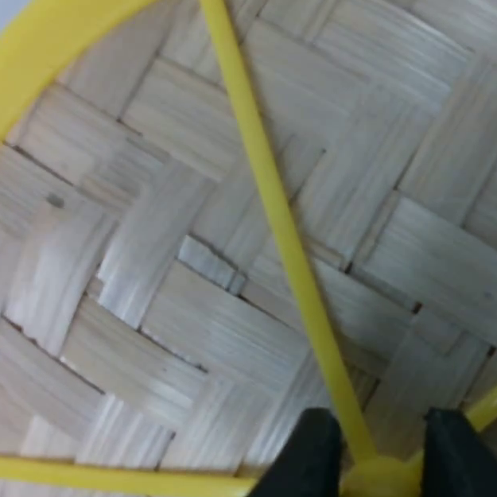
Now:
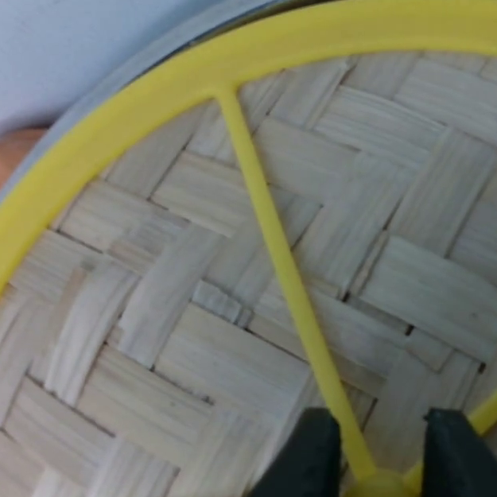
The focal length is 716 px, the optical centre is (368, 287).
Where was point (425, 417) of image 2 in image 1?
on the gripper
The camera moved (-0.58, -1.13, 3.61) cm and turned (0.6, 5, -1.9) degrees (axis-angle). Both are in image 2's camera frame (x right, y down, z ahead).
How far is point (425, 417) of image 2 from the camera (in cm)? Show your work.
In image 1: it moves with the camera, so can't triangulate
Depth by eye ≈ 11.3 cm
